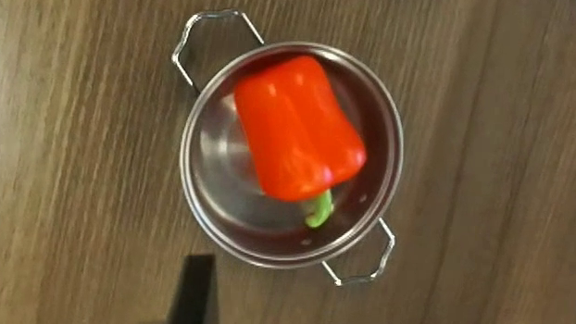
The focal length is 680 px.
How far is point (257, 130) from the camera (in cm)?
28.7
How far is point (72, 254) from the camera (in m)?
0.310
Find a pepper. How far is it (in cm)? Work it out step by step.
Location: (305, 142)
Edges: (254, 166), (345, 116)
Size in pixels = sqrt((345 - 254)^2 + (166 - 116)^2) = 104 px
Real size: about 4.4 cm
Depth = focal length * real size / size in pixels = 680 * 4.4 / 104 = 28.8 cm
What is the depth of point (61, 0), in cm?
28.2
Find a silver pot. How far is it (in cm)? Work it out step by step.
Location: (251, 223)
Edges: (272, 267), (293, 41)
Size in pixels = sqrt((293 - 272)^2 + (267 - 41)^2) = 227 px
Real size: about 9.7 cm
Depth = focal length * real size / size in pixels = 680 * 9.7 / 227 = 29.1 cm
